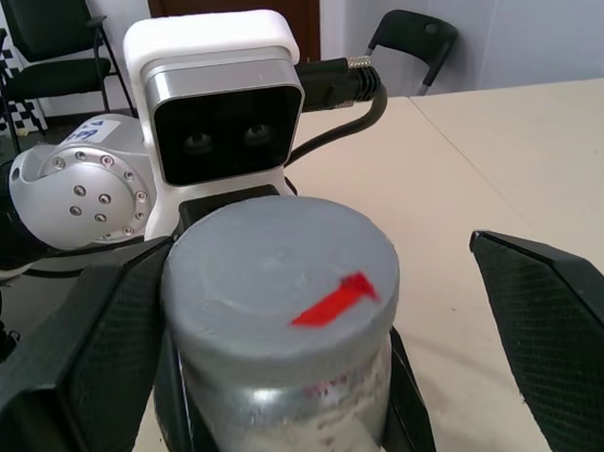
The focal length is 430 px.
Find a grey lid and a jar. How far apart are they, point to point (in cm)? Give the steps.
Grey lid: at (263, 258), depth ≈ 8.2 cm
Jar: at (280, 288), depth ≈ 7.6 cm
Offset across the image ≈ 0.6 cm
Depth offset = 8.2 - 7.6 = 0.6 cm
Straight-line distance = sqrt(offset across the image^2 + depth offset^2) = sqrt(0.6^2 + 0.6^2) = 0.8 cm
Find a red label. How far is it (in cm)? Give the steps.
Pixel: (355, 285)
Edges: (291, 323), (371, 283)
Size in the image = sqrt((371 - 291)^2 + (323 - 283)^2) = 89 px
Actual size ≈ 1.6 cm
Depth = focal length * actual size / size in the image = 430 * 1.6 / 89 = 7.7 cm
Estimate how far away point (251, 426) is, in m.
0.078
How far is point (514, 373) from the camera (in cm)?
8.4
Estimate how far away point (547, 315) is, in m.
0.073
